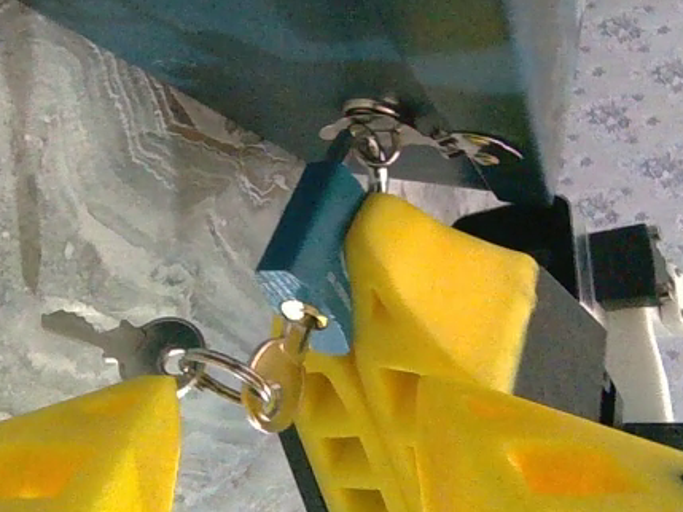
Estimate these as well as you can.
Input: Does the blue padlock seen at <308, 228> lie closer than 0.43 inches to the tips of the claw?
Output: No.
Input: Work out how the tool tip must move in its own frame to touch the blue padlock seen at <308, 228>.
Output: Right: 0.1 inches, up: 0.9 inches, forward: 0.5 inches.
